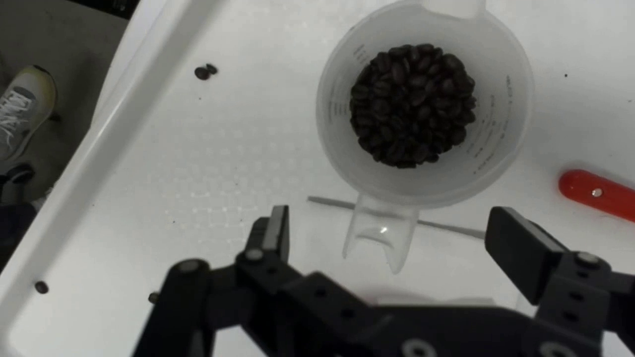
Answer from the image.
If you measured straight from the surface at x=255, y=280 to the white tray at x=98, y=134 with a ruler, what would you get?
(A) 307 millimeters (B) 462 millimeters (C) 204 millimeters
C
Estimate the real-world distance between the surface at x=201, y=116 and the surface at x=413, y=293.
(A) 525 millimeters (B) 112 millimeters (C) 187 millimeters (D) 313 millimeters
C
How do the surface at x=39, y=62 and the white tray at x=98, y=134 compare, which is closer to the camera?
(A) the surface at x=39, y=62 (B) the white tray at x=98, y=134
B
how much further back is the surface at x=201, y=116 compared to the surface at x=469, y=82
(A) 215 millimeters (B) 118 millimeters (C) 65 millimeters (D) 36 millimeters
C
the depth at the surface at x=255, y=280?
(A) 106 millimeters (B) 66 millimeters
A
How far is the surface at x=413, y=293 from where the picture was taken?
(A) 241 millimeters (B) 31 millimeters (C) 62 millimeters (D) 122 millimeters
A
